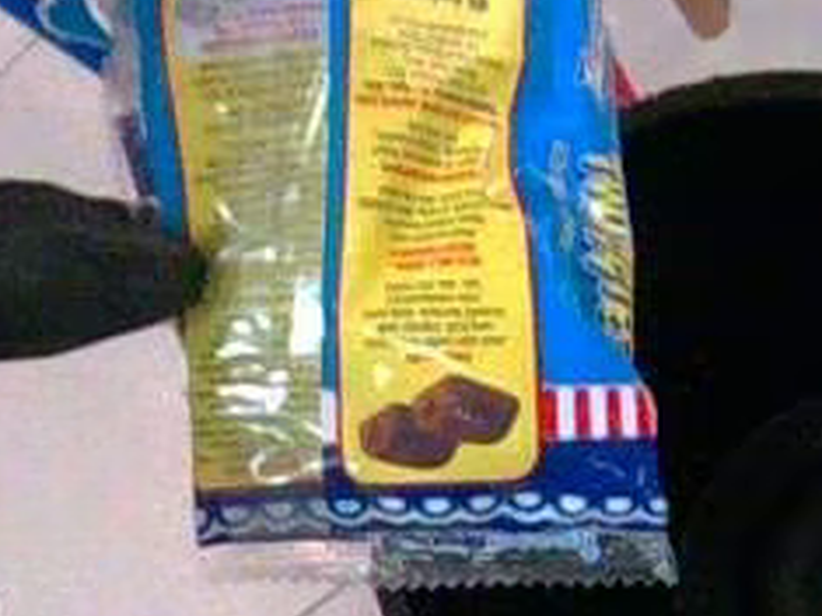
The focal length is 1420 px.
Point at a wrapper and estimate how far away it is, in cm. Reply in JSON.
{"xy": [397, 190], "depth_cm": 27.3}
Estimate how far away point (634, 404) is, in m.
0.28
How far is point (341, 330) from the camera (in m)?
0.27
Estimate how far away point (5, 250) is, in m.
0.25
